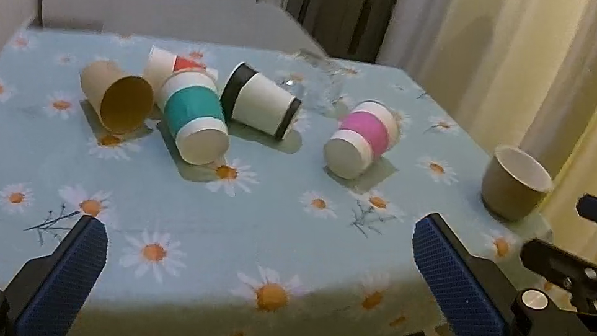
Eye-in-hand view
Is the pink-sleeved cup located at (369, 129) down or up from the brown cup located at (517, 183), going by the image? up
Is the measured width of the teal-banded cup located at (186, 98) above 0.03 m? Yes or no? yes
Which side is the brown cup located at (517, 183) on compared to the pink-sleeved cup located at (369, 129) in the image, right or left? right
The teal-banded cup located at (186, 98) is fixed in place; which horizontal direction should the brown cup located at (517, 183) be shifted to reach it? left
Does the pink-sleeved cup located at (369, 129) come in narrower than 0.044 m? Yes or no? no
If the brown cup located at (517, 183) is your reference, is the teal-banded cup located at (186, 98) up or down in this image? up
